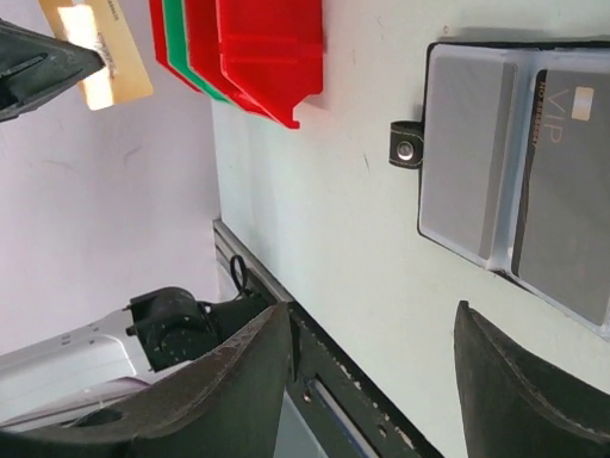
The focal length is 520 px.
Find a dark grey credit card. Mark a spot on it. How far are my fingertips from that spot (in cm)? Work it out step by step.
Where the fingertips would meet: at (370, 315), depth ~ 14.9 cm
Dark grey credit card: at (591, 106), depth ~ 17.6 cm
Ahead = object depth - fingertip depth = 17.6 - 14.9 = 2.7 cm
Right of the fingertips ~ 7.6 cm
Down from the fingertips ~ -6.9 cm
Distance = sqrt(ahead**2 + right**2 + down**2) = sqrt(2.7**2 + 7.6**2 + (-6.9)**2) = 10.6 cm
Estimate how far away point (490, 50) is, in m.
0.215
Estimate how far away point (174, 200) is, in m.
0.822
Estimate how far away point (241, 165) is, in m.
0.659
